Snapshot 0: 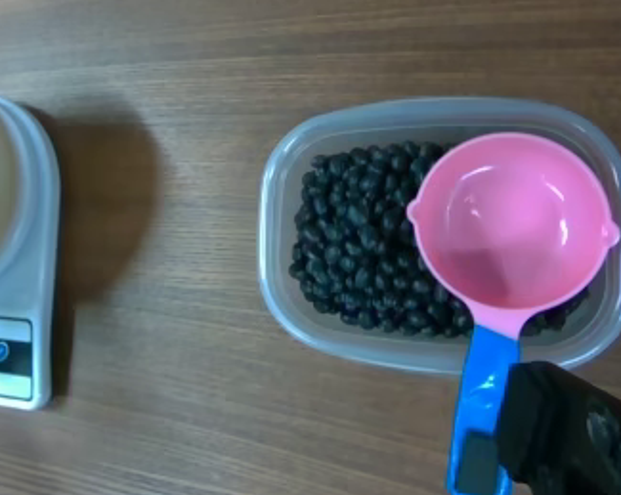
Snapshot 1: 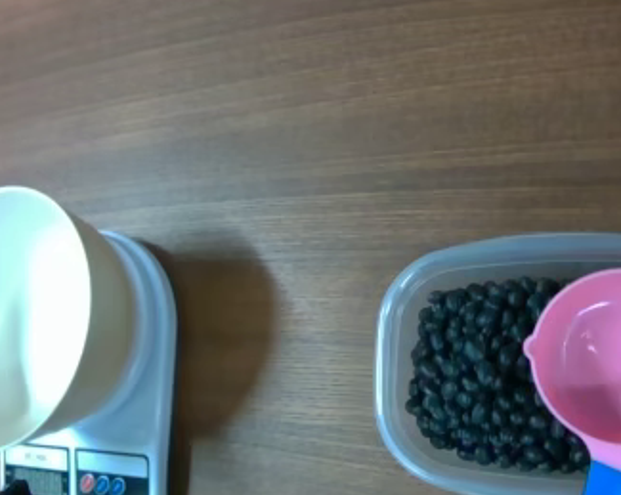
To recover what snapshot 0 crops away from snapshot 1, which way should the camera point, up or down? up
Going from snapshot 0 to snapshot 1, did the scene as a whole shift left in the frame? no
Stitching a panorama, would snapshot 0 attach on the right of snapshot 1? yes
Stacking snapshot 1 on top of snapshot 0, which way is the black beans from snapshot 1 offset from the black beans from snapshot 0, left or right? right
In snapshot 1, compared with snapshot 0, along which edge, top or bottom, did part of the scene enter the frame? top
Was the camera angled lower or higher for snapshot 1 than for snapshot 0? higher
